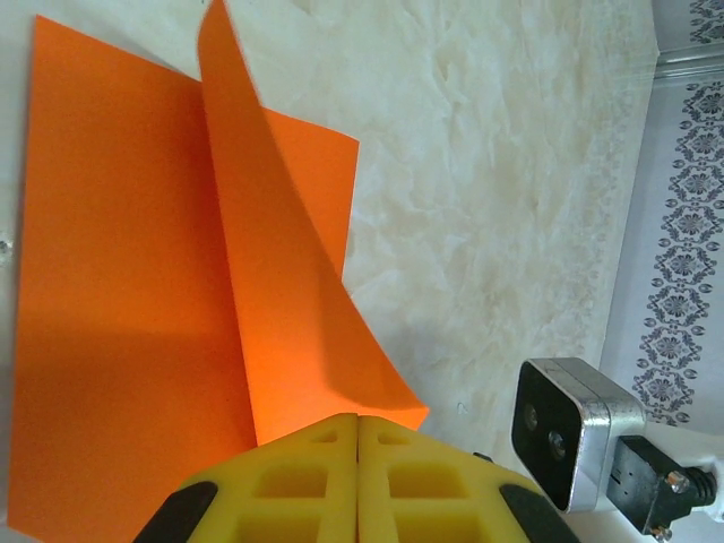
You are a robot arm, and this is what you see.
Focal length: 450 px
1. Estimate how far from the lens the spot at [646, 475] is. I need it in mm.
129 mm.
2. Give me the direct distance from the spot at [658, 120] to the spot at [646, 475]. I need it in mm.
730 mm.
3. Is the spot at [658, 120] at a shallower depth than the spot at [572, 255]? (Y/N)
N.
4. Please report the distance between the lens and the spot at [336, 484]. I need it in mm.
65 mm.
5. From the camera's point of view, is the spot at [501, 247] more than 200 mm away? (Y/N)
Y.
